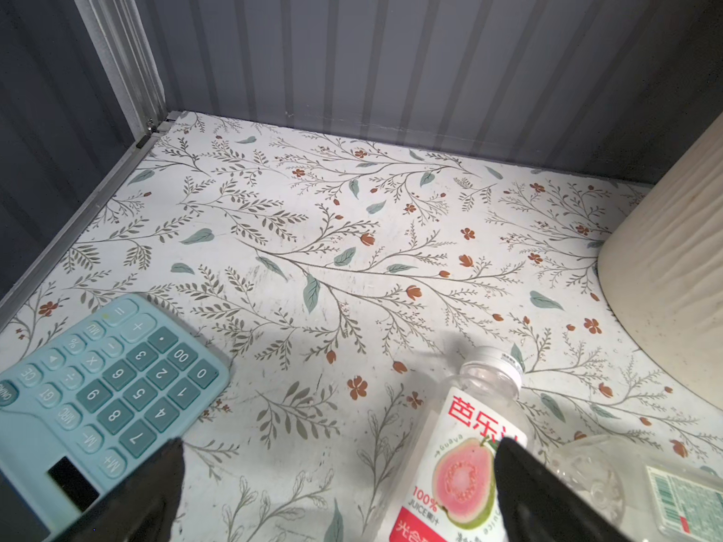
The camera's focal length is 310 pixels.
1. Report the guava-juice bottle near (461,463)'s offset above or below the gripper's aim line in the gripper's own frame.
Down: 3.2 inches.
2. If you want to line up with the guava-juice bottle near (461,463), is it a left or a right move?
Right.
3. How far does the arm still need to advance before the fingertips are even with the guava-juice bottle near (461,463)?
2.1 inches.
